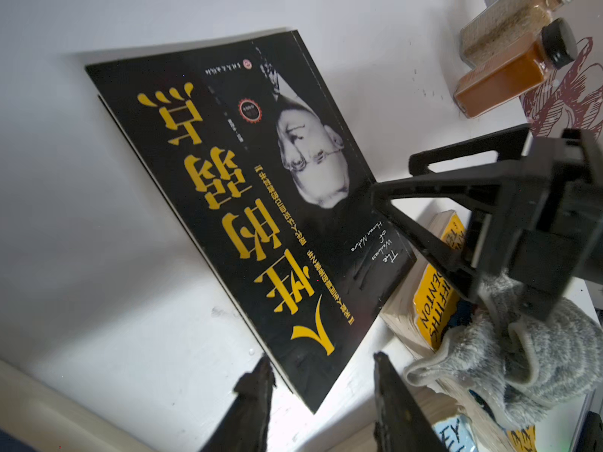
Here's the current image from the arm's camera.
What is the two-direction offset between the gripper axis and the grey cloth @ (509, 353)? right: 15.3 centimeters / down: 9.3 centimeters
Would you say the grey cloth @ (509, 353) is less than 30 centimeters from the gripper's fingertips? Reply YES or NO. YES
